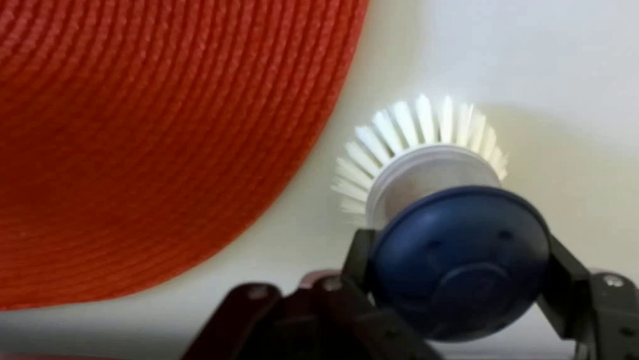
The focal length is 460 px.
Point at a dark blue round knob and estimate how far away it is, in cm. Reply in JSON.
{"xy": [459, 256], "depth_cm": 13.0}
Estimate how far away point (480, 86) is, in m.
0.184
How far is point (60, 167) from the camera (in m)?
0.192
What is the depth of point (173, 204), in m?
0.203
